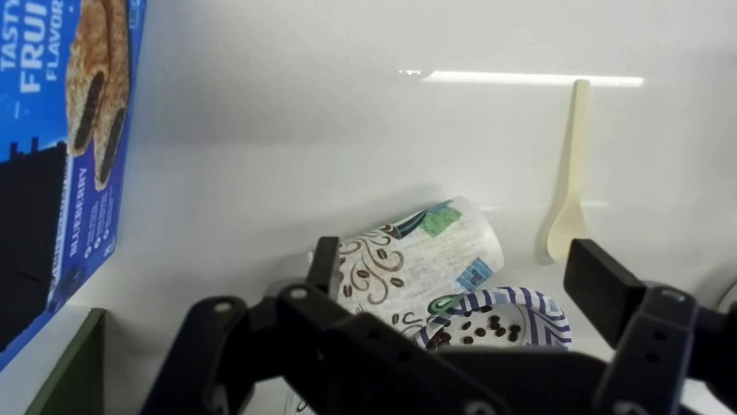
### At what distance from the camera does point (436, 100) appear, in inches? Format: JSON
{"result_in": 11.3}

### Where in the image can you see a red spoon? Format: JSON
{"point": null}

### In three-dimensional space, how far apart are point (388, 63) and point (220, 197), in inches? Format: JSON
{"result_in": 5.7}

### Distance of the spoon @ (574, 173) relative to point (180, 352), in inches? Format: JSON
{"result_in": 12.3}

### Is the patterned bowl more distant from the camera than 20 inches? Format: JSON
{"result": false}

